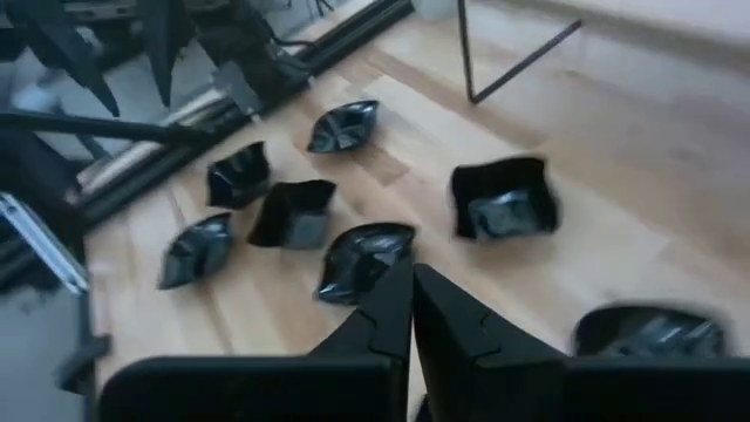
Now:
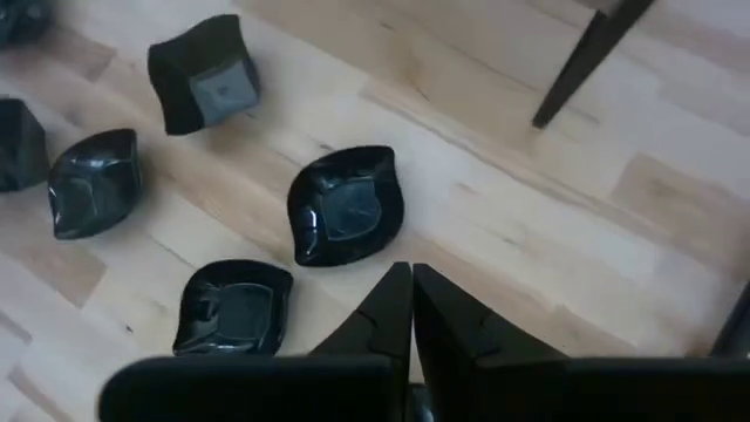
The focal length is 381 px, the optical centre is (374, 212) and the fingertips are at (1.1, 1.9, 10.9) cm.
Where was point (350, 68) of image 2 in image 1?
[649, 230]
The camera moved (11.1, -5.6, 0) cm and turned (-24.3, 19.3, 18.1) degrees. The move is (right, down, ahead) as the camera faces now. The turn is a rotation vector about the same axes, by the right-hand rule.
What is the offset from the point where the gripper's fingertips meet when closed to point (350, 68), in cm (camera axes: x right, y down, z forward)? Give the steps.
Match in image 1: (649, 230)
Lens distortion: small
Corrected for the turn = (649, 230) rotated by (24.3, -19.3, -18.1) degrees = (474, 8)
Disparity in x = 474 - 350 = 124 px
Pixels from centre = 474 - 374 = 100 px
Depth = (focal length * move right - pixels from centre * move ahead) / disparity = (381 * 11.1 - 100 * 0) / 124 = (4229.1 - 0) / 124 = 4229.1 / 124 = 34.1 cm
Right of the camera = (x - centre x) * depth / focal length = (350 - 374) * 34.1 / 381 = -2.1 cm
Down from the camera = (y - centre y) * depth / focal length = (68 - 212) * 34.1 / 381 = -12.9 cm
Offset = (right, down, depth) - fingertips = (-2.1, -12.9, 34.1) - (1.1, 1.9, 10.9) = (-3.2, -14.8, 23.2) cm
Between the fingers? no
